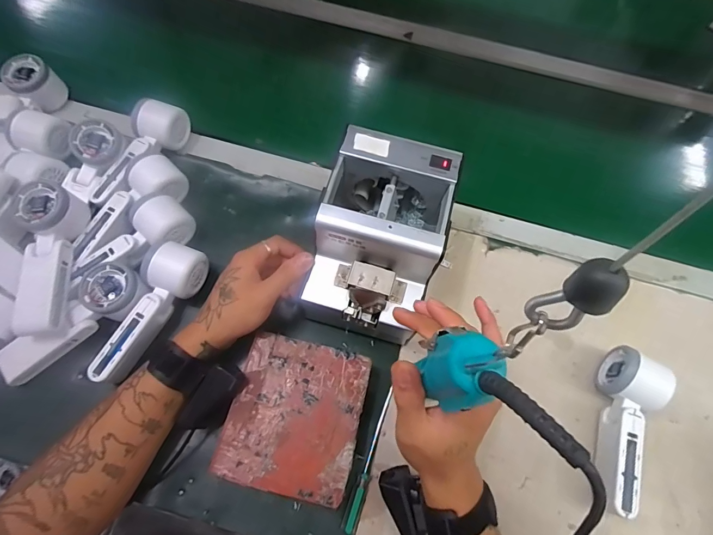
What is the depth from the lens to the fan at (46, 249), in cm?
43.7
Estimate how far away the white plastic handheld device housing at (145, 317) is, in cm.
43.5
